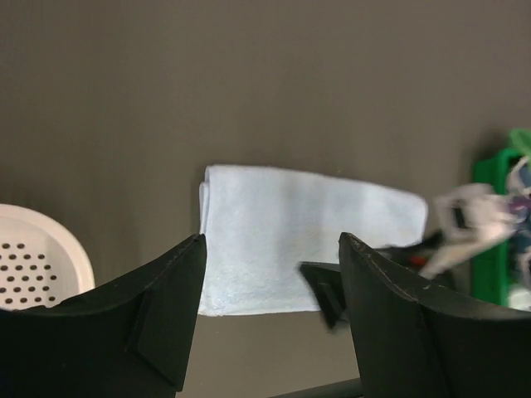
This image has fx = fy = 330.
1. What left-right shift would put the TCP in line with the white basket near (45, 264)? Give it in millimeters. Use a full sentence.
For the fingers to line up with the white basket near (45, 264), the hand should shift 230 millimeters to the left.
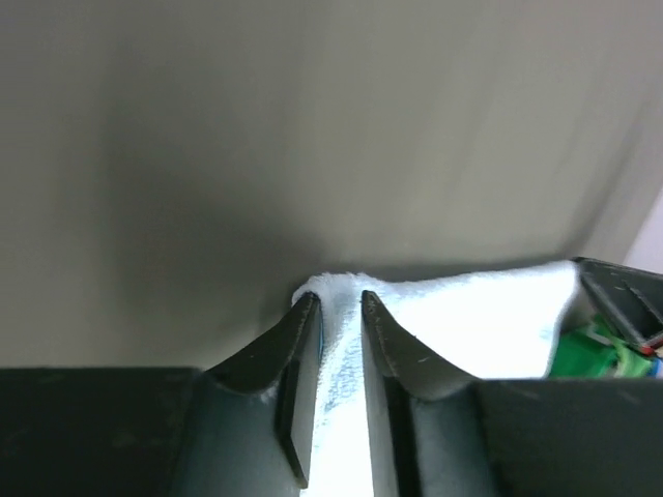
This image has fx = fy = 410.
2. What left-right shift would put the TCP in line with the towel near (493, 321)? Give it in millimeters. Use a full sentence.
For the fingers to line up with the towel near (493, 321), the hand should shift 102 millimeters to the right.
